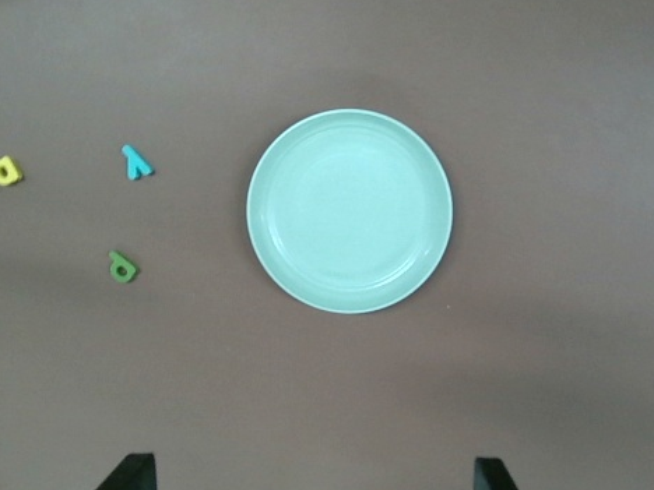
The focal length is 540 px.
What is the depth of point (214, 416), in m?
0.61
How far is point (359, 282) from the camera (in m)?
0.56
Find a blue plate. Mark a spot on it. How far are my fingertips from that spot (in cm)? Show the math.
Where the fingertips would meet: pixel (320, 469), depth: about 16.4 cm
Blue plate: pixel (350, 194), depth: about 53.8 cm
Forward = object depth - fingertip depth = 53.8 - 16.4 = 37.4 cm
Right of the fingertips: about 0.5 cm
Down from the fingertips: about -13.7 cm
Distance = sqrt(forward^2 + right^2 + down^2) = sqrt(37.4^2 + 0.5^2 + (-13.7)^2) = 39.8 cm
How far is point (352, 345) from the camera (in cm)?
58.1
